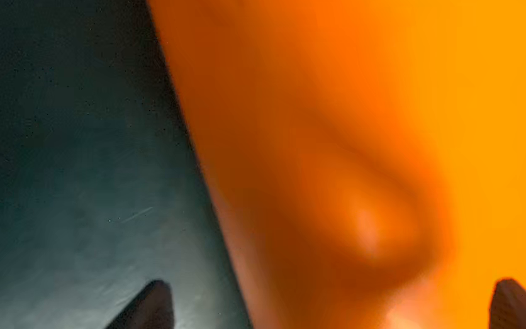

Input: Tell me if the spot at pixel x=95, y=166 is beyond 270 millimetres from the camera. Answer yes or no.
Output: No
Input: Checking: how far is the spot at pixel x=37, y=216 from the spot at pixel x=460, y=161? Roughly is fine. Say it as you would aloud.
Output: One hundred nineteen millimetres
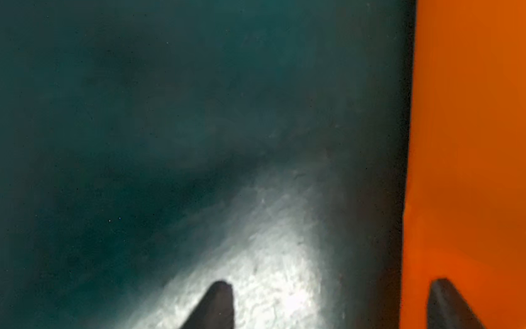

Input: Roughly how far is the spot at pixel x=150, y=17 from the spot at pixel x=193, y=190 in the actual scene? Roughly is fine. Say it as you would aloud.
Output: Forty-five millimetres
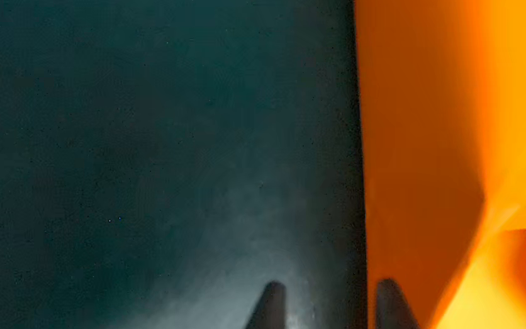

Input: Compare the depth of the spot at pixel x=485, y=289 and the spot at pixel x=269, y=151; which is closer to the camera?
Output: The spot at pixel x=269, y=151
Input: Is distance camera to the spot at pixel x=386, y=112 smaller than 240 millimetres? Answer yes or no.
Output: Yes
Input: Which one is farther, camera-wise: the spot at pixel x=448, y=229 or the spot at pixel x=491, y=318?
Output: The spot at pixel x=491, y=318
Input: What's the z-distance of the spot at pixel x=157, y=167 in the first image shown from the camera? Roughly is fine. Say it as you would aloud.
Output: One hundred fifty-one millimetres
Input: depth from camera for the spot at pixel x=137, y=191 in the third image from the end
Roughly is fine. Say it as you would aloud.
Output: One hundred fifty millimetres
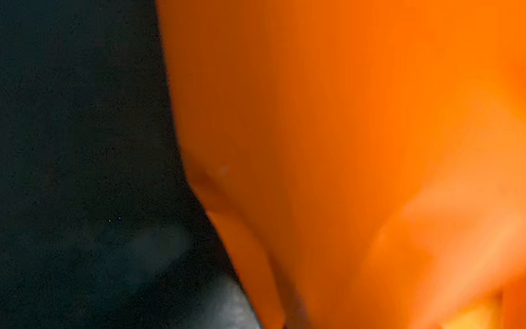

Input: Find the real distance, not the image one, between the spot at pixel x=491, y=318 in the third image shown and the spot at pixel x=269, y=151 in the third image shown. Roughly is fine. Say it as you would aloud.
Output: One hundred twenty-six millimetres
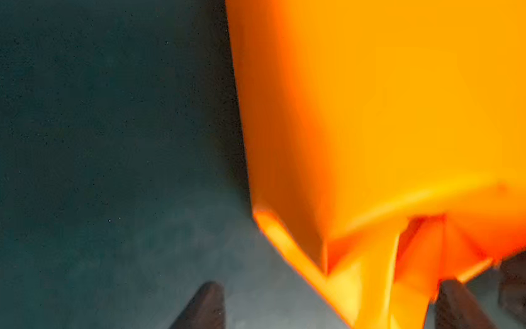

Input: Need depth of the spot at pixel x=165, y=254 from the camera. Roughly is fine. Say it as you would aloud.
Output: Two hundred five millimetres
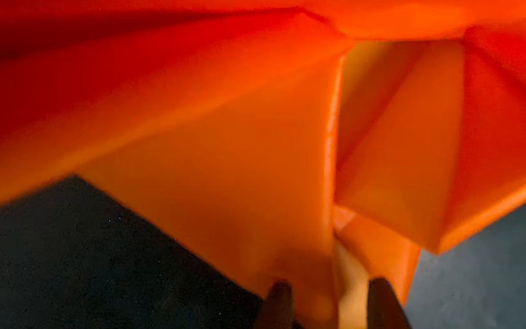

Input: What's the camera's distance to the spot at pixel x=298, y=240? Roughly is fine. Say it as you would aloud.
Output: Eighty-eight millimetres
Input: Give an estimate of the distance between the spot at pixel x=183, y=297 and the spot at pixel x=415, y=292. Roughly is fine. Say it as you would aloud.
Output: Fifty-nine millimetres
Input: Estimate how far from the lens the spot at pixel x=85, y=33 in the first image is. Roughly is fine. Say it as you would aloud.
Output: One hundred thirty-three millimetres
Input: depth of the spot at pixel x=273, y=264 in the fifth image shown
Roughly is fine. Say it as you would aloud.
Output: Two hundred nineteen millimetres
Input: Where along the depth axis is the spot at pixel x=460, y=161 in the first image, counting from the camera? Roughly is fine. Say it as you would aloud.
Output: One hundred five millimetres
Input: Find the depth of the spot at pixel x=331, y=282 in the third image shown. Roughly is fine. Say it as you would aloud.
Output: One hundred seventy-three millimetres
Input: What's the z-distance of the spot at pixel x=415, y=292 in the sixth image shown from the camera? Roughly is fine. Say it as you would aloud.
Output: One hundred seventeen millimetres
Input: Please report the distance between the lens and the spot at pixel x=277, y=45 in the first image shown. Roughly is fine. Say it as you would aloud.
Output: Eighty-nine millimetres
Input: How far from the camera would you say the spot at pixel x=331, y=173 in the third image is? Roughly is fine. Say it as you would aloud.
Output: One hundred seventy-two millimetres
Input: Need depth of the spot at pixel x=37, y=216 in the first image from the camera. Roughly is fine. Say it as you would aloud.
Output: One hundred thirty-eight millimetres
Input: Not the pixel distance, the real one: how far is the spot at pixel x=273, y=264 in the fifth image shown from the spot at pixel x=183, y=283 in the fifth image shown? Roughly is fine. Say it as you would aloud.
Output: Forty-one millimetres
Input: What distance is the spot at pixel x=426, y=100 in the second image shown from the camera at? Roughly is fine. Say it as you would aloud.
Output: One hundred twenty-four millimetres
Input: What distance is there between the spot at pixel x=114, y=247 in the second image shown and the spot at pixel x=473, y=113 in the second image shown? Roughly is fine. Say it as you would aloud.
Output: Ninety-nine millimetres
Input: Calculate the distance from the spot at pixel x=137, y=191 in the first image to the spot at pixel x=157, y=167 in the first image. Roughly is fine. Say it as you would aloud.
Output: Nine millimetres
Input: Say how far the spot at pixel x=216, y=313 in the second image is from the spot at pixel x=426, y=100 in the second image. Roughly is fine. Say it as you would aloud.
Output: Seventy-nine millimetres
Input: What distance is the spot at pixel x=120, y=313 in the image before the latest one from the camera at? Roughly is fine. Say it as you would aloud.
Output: Two hundred millimetres
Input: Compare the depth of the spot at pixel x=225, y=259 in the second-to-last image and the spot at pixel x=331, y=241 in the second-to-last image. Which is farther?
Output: The spot at pixel x=225, y=259 in the second-to-last image
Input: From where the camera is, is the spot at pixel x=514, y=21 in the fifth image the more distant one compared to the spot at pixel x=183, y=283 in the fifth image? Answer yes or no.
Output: No
